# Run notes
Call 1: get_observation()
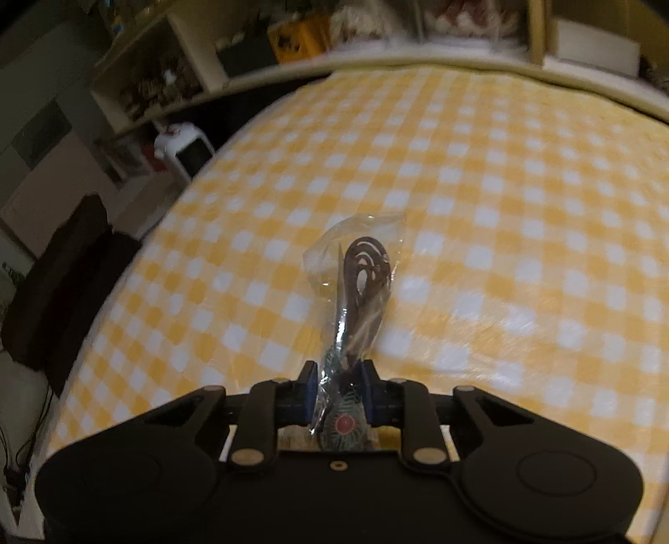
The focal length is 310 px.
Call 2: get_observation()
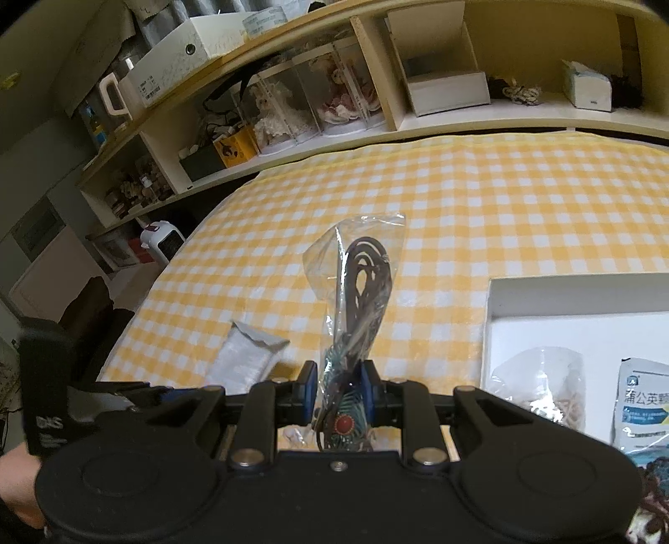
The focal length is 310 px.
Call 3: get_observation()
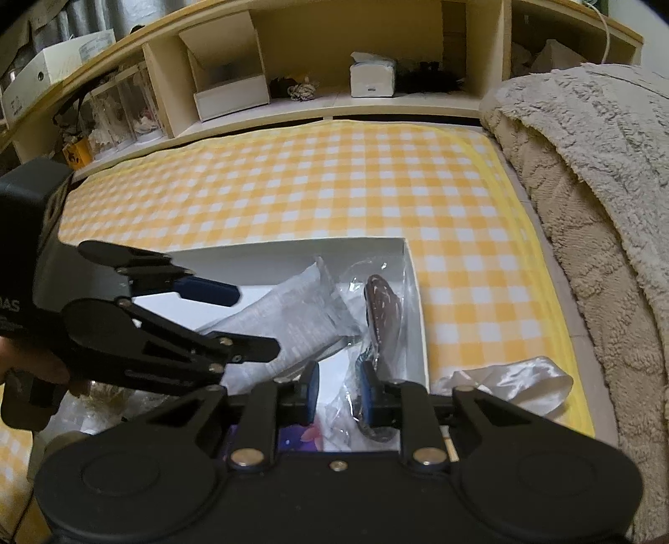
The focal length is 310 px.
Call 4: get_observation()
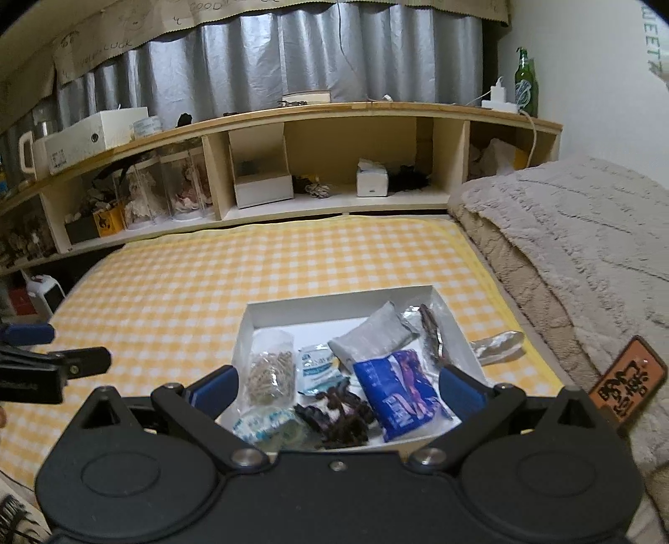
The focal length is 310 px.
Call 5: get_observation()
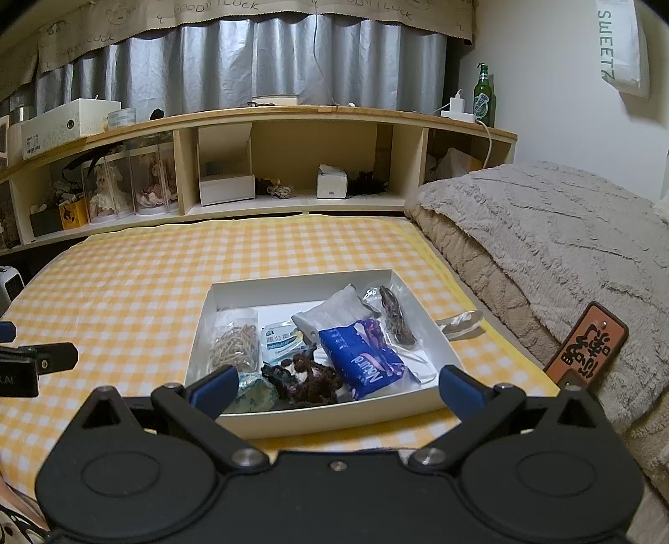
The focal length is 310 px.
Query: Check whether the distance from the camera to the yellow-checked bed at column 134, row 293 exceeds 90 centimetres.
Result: No.
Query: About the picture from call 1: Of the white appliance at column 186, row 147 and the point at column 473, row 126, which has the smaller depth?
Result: point at column 473, row 126
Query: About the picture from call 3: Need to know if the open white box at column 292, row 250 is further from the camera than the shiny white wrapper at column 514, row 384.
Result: Yes.
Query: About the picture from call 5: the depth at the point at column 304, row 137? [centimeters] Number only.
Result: 96.7
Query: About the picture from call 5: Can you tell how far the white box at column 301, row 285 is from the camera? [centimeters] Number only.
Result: 52.2
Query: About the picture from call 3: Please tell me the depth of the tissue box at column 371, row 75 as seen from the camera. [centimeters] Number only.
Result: 52.0
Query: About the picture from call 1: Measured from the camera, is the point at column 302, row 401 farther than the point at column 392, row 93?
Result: No.
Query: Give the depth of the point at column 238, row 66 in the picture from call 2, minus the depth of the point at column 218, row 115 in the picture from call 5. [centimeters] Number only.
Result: -14.4
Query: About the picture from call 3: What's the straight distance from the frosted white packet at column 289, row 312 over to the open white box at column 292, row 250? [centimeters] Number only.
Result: 6.0
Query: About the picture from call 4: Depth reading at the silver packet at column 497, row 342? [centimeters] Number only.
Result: 43.6
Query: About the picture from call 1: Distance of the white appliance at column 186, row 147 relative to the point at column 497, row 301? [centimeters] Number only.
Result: 65.4
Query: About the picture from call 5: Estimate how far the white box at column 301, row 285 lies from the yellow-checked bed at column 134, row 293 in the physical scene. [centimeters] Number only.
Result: 34.0
